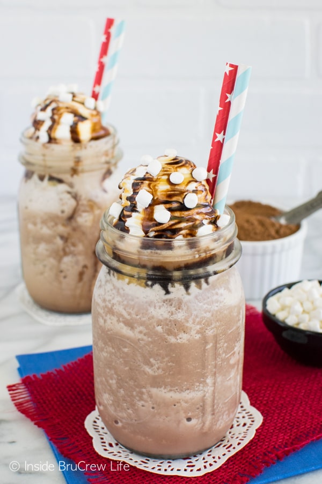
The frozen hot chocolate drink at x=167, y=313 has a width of 0.08 m.
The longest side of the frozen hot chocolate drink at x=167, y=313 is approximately 0.16 m.
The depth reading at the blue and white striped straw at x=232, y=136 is 0.50 m.
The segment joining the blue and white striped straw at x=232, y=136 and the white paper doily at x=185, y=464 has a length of 0.18 m.
